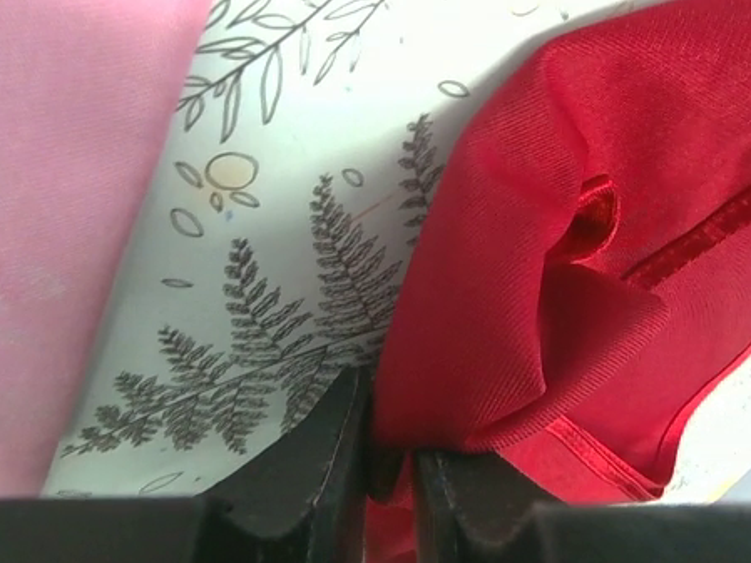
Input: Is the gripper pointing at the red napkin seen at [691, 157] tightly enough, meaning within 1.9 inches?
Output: No
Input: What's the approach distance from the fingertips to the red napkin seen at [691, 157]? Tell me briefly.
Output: Close to 1.6 inches.
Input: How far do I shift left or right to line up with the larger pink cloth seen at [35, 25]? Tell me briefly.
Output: Approximately 1.4 inches left.
